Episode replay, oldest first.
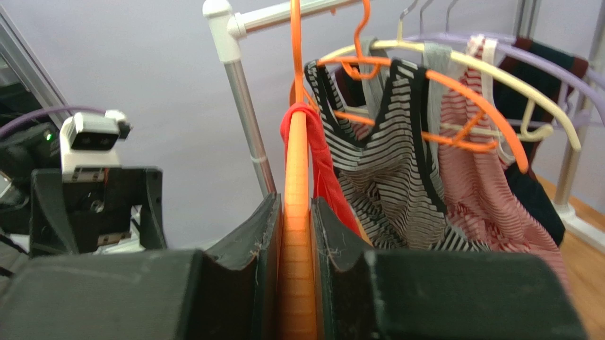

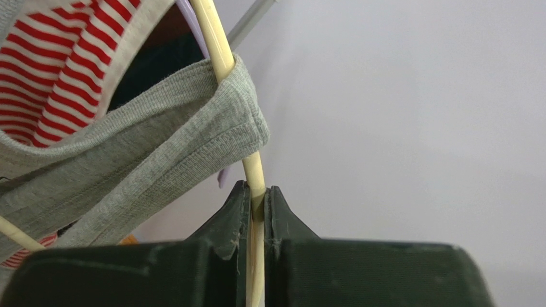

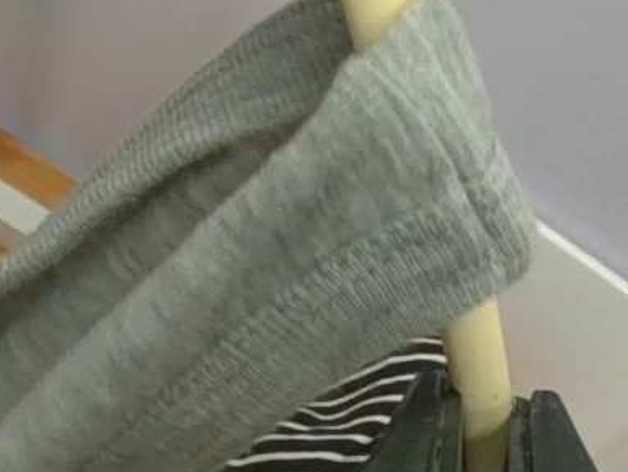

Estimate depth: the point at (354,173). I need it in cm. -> Looks like 11.3 centimetres.
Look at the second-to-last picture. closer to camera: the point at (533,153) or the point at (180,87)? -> It's the point at (180,87).
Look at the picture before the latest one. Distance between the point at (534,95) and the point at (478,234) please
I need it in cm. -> Looks like 22.5 centimetres.
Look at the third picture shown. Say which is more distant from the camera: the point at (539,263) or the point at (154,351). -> The point at (539,263) is more distant.
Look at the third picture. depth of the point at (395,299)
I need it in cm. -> About 11.7 centimetres from the camera.
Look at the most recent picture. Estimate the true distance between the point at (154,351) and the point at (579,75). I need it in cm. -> Roughly 49.6 centimetres.
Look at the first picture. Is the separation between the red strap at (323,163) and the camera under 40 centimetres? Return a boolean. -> True
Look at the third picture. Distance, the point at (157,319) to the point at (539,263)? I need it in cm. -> Roughly 51.3 centimetres.
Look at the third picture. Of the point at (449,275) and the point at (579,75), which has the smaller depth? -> The point at (449,275) is nearer.
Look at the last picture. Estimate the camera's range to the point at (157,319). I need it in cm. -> 12.7 centimetres.
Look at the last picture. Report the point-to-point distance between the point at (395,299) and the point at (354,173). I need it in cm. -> It comes to 1.5 centimetres.
